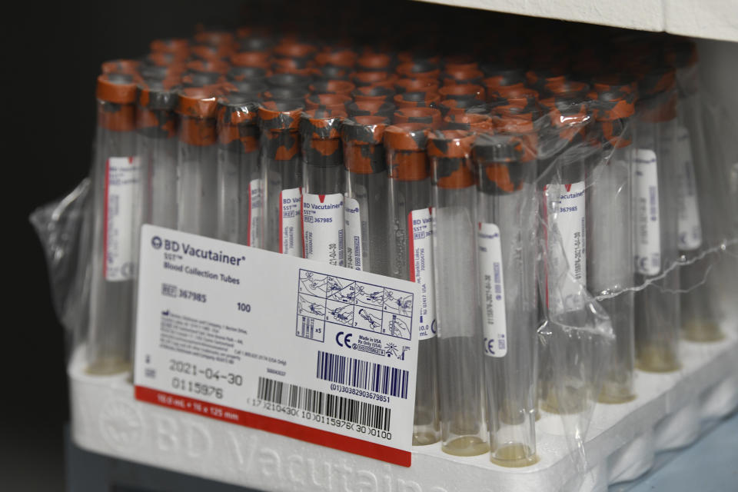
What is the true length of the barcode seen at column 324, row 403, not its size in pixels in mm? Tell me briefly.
Roughly 43mm at its longest.
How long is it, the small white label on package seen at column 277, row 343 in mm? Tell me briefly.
I'd say 95mm.
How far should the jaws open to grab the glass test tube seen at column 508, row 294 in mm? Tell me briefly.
Best guess: 17mm.
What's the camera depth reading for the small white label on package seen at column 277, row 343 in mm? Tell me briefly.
I'd estimate 517mm.
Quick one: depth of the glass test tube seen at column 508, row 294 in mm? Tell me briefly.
489mm from the camera.
